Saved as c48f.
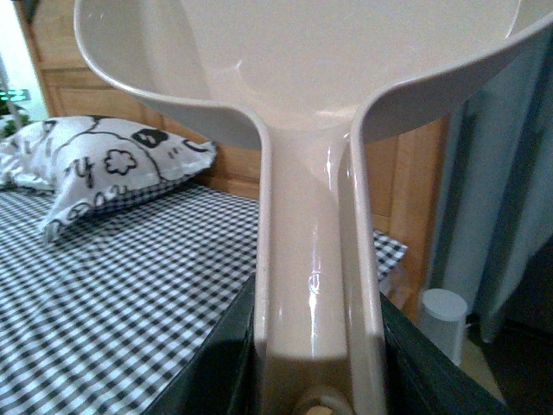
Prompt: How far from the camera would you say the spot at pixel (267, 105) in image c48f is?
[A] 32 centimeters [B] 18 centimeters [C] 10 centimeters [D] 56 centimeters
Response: [B]

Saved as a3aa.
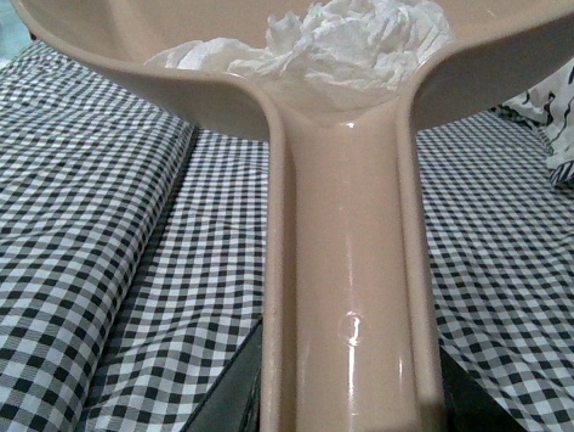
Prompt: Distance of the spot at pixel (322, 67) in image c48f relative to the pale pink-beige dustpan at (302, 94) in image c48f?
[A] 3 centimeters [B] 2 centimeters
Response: [B]

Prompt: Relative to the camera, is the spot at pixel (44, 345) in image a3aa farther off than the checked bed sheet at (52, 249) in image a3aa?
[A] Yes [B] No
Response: [B]

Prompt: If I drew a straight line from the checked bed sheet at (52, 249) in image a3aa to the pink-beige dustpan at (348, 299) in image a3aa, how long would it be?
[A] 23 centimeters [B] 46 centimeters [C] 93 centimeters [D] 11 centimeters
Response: [B]

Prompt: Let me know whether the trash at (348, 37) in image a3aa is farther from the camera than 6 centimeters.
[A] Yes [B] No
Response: [A]

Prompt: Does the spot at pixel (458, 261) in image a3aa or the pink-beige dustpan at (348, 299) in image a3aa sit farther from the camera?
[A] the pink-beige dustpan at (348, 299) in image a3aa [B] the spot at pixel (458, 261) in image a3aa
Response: [B]

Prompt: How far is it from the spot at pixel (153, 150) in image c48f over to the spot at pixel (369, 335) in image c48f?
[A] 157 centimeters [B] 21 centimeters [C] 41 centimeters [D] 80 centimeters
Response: [D]

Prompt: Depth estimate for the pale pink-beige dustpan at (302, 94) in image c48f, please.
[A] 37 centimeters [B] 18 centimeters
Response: [B]

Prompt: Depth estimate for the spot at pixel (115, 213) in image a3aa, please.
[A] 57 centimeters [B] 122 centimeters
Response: [A]

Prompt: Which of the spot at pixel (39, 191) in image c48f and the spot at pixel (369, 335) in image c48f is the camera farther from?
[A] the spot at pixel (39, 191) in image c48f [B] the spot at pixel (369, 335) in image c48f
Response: [A]

